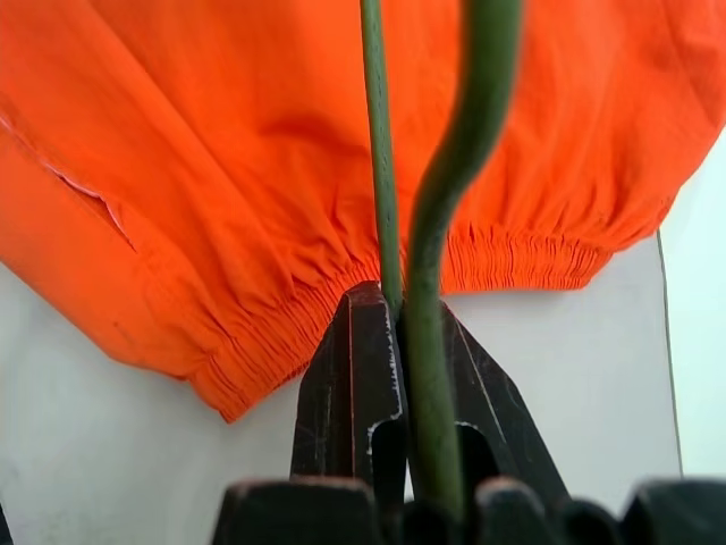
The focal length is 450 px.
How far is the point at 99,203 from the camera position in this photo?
145 mm

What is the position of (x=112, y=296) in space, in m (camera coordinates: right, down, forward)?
(-0.080, 0.008, 0.145)

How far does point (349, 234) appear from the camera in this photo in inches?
6.65

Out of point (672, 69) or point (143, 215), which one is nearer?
point (143, 215)

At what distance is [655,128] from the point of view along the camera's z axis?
0.221 meters

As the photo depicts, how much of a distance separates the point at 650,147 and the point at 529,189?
7.1 cm

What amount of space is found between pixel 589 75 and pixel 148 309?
21.8cm

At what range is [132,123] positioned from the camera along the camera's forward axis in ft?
0.482

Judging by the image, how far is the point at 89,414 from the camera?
0.173 meters

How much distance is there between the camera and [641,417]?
1.027ft

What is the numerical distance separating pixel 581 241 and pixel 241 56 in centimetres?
17.2

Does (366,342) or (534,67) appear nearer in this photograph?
(366,342)

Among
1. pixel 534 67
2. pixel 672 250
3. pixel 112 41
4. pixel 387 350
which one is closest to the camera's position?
pixel 387 350

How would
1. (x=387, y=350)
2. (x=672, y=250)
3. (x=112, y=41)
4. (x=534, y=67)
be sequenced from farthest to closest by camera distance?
(x=672, y=250), (x=534, y=67), (x=112, y=41), (x=387, y=350)

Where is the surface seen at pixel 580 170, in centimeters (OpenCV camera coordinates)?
(10.8, -4.9, 21.5)

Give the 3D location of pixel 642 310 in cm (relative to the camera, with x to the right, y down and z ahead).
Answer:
(19.8, 2.7, 30.8)

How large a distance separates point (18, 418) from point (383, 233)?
165 millimetres

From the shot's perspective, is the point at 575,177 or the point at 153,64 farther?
the point at 575,177

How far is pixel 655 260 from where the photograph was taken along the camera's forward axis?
0.310 m

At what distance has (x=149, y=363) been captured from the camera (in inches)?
5.97

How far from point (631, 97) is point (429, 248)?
0.216 m

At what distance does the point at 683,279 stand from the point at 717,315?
0.053m

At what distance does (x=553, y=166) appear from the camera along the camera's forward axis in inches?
8.27
